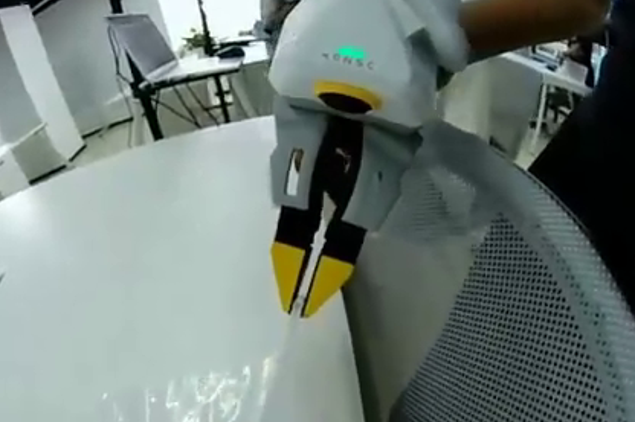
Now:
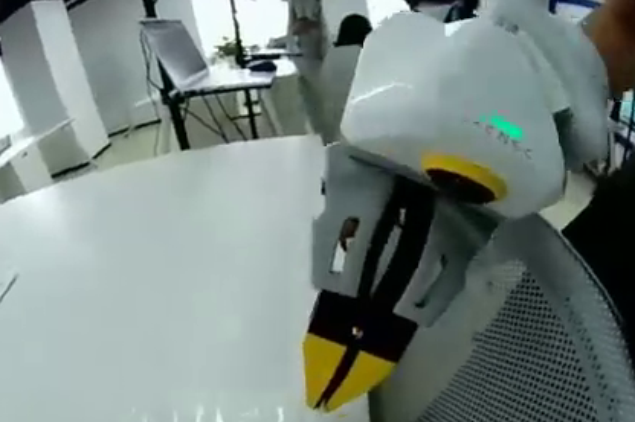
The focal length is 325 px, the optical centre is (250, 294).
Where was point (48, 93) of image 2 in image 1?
[19, 100]
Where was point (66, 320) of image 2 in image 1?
[52, 313]
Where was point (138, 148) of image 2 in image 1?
[112, 146]
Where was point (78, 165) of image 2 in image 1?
[55, 168]
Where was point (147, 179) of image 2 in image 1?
[122, 171]
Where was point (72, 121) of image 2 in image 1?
[45, 125]
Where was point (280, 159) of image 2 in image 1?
[251, 139]
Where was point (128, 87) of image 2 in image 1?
[100, 87]
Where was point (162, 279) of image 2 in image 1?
[142, 263]
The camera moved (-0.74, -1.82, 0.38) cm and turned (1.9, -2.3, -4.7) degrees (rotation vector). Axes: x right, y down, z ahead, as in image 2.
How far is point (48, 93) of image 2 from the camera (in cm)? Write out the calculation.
Same point in image 1: (19, 100)
Lens distortion: too large to triangulate
Depth by eye ≈ 295.5 cm
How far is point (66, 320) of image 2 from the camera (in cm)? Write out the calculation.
Same point in image 1: (52, 313)
Lens distortion: too large to triangulate
Depth by eye ≈ 38.2 cm
